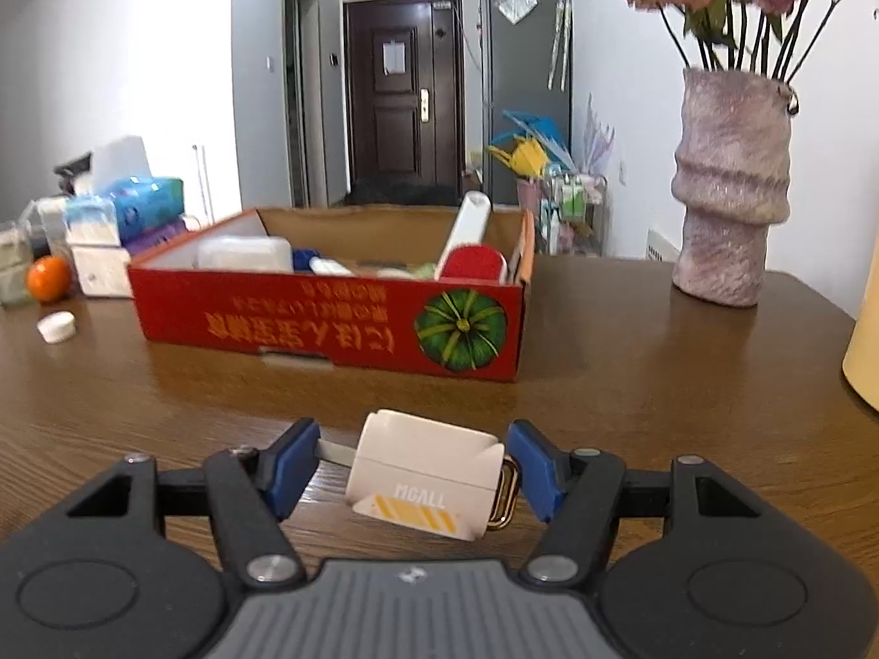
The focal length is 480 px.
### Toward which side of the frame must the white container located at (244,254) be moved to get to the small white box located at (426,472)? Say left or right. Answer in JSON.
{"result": "right"}

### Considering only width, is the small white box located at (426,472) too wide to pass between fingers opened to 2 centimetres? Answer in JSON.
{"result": true}

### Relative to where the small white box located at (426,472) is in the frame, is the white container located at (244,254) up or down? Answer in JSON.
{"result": "up"}

